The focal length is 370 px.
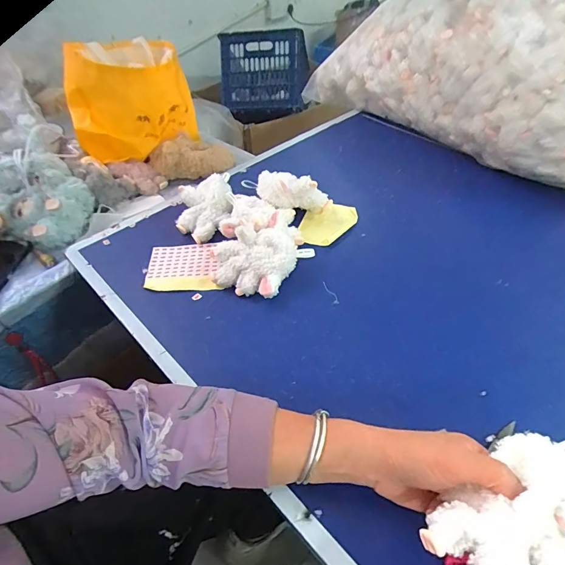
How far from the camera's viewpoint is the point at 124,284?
1.809 feet

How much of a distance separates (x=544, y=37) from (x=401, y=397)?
0.619 metres

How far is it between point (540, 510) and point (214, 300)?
41.5 centimetres

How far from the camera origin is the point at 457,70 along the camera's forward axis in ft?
2.282

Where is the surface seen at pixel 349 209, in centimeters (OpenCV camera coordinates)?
(12.1, -13.1, 66.6)

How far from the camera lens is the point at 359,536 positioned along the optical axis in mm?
341

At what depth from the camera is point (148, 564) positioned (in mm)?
444

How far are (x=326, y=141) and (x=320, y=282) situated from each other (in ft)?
1.445

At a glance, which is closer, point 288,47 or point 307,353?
point 307,353

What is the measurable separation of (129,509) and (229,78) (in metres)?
1.470

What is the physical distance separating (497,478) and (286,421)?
17.6 cm

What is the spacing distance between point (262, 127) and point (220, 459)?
1.303m

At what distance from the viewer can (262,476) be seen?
1.118 feet

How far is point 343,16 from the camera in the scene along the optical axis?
196.9cm

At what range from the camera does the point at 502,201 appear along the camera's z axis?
70.9 centimetres

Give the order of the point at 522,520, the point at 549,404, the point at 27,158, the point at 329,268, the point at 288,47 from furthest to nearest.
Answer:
the point at 288,47, the point at 27,158, the point at 329,268, the point at 549,404, the point at 522,520

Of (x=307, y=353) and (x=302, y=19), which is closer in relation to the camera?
(x=307, y=353)

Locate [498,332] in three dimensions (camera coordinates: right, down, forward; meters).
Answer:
(0.286, 0.065, 0.490)

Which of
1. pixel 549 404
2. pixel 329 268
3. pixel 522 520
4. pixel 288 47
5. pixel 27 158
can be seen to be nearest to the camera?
pixel 522 520

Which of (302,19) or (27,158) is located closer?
(27,158)

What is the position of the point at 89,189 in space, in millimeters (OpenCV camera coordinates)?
(-345, -166, 663)

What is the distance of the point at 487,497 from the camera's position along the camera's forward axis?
0.281 meters

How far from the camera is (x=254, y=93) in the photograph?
1.496m
